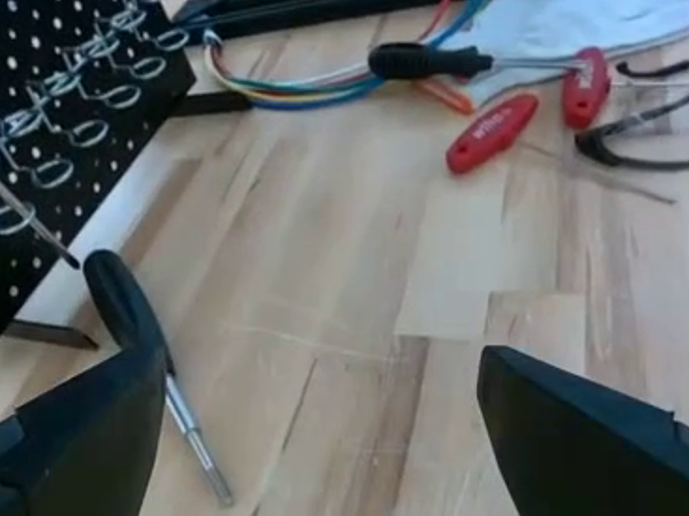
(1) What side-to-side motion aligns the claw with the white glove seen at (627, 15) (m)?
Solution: Right by 0.239 m
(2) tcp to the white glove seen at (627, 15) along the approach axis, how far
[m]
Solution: 0.359 m
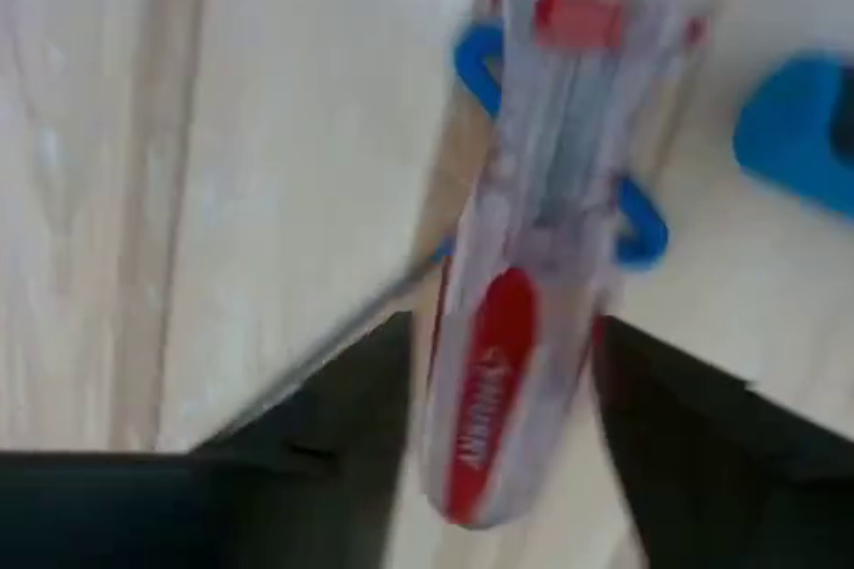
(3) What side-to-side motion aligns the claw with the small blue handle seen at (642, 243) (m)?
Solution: Right by 0.043 m
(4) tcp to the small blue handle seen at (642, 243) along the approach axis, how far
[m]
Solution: 0.059 m
